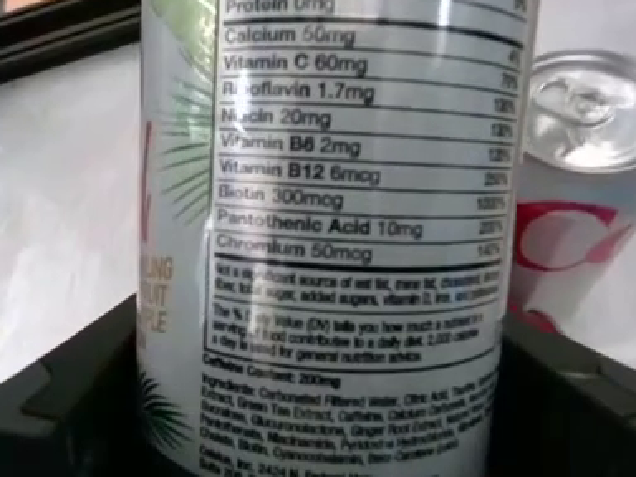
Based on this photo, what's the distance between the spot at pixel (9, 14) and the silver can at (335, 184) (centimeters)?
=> 49.0 cm
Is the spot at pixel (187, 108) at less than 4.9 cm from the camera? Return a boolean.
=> false
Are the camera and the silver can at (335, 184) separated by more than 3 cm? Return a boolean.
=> true
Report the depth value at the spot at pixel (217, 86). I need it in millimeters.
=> 64 mm
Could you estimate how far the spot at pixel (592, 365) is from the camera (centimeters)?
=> 7.8 cm
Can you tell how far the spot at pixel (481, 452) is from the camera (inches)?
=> 3.2 in
